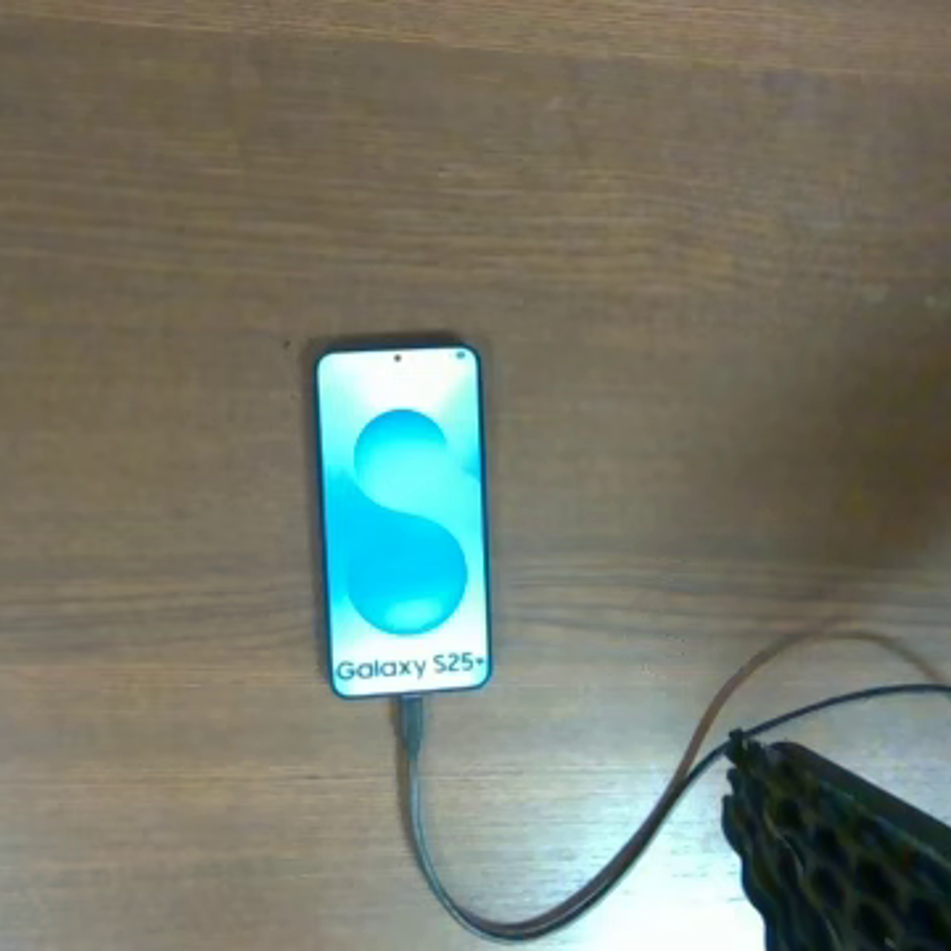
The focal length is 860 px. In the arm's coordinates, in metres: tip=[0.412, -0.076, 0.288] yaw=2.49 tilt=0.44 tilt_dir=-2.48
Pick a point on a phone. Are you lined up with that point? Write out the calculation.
Phone: pixel (397, 394)
Spot straight below the gripper: (275, 529)
Error right in the image ≈ 0.054 m
Error up in the image ≈ 0.061 m
Image right, in the arm's axes = (cos(yaw), sin(yaw)) = (cos(2.49), sin(2.49)) = (-0.795, 0.606)
Image up, in the arm's axes = (-sin(yaw), cos(yaw)) = (-0.606, -0.795)
Move = error right * image right + error up * image up = 0.054 * (-0.795, 0.606) + 0.061 * (-0.606, -0.795) = (-0.080, -0.016) m
Goal = tip + move = (0.412, -0.076) + (-0.080, -0.016) = (0.332, -0.092) m
Length of the move = sqrt((-0.080)^2 + (-0.016)^2) = 0.082 m
Lined up (within 0.02 m)? 0.082 >= 0.02, so no
